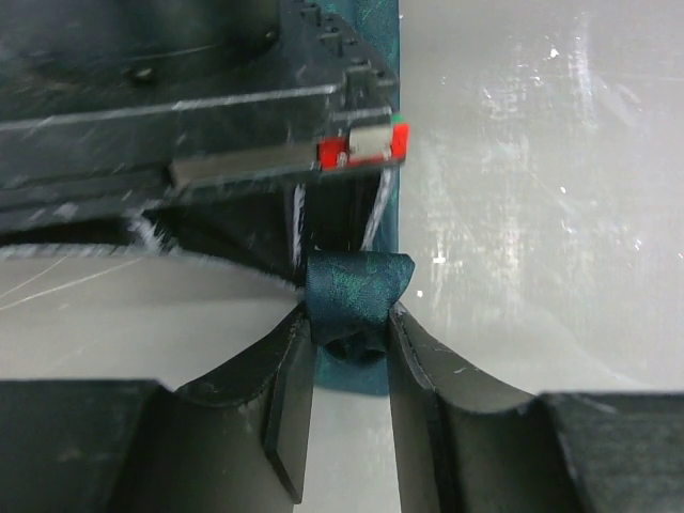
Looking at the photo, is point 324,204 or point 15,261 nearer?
point 324,204

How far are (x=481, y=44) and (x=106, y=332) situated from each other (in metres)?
0.203

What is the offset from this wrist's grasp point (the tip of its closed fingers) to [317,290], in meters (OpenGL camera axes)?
(-0.010, 0.009, 0.017)

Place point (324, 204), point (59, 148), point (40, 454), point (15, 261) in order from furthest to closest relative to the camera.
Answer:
point (15, 261), point (324, 204), point (59, 148), point (40, 454)

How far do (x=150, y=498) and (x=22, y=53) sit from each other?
78mm

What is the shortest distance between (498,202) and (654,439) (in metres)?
0.152

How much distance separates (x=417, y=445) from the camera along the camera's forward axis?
0.068 meters

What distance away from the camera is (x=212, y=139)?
0.075 metres

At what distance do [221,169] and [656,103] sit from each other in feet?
0.581

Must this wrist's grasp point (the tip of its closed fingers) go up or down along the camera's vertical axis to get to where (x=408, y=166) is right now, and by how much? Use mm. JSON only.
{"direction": "up", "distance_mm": 57}

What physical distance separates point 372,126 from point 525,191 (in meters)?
0.111

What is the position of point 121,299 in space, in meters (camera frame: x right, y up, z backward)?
(-0.101, -0.019, -0.184)

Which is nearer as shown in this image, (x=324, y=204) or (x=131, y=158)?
(x=131, y=158)

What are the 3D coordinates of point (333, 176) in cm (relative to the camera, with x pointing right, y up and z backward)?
(-0.3, 1.8, -9.4)

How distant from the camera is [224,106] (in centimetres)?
7.2

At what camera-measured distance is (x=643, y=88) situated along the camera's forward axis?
166 mm

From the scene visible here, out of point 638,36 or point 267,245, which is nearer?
point 267,245

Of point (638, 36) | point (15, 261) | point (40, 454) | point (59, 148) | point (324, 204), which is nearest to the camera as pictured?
point (40, 454)

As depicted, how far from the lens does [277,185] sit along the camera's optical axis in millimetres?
89

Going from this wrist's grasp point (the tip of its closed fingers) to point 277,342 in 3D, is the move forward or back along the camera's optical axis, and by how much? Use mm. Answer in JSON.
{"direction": "back", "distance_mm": 46}

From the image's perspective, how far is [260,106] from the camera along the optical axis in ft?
0.242

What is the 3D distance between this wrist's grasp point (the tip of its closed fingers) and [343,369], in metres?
0.036

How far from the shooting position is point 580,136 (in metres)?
0.169

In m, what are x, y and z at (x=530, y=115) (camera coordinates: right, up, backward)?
(0.075, 0.058, -0.169)

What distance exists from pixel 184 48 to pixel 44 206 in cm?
4.0

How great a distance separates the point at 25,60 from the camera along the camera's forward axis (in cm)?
7.1

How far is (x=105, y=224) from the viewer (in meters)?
0.095
